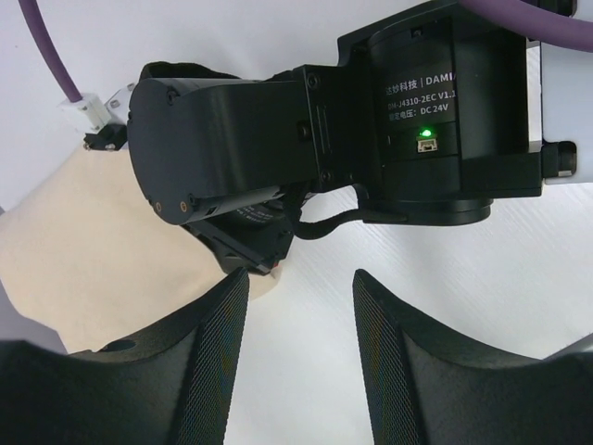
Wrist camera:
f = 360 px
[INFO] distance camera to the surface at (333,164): 156 mm
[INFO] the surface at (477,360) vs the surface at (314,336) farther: The surface at (314,336)
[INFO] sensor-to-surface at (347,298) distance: 377 mm
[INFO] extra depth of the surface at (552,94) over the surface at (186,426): 41 mm
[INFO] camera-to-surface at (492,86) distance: 124 mm
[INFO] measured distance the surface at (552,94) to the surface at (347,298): 290 mm
